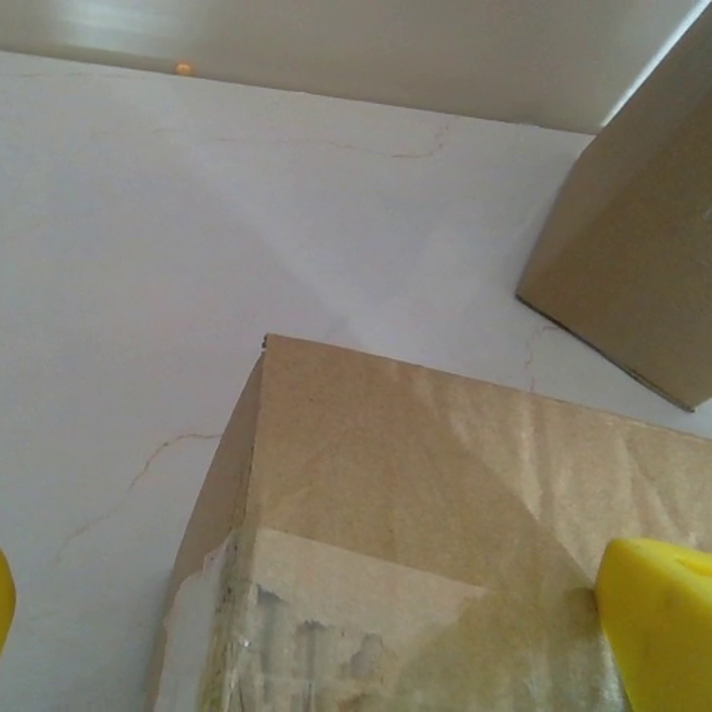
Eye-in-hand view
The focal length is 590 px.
Vertical direction in the photo, the box located at (648, 260) to the cardboard located at (404, 525): down.
In the frame, the box located at (648, 260) relative to the cardboard located at (404, 525) is on the right.
Pushing the cardboard located at (404, 525) to the box located at (648, 260) moves it, in depth from the camera, farther
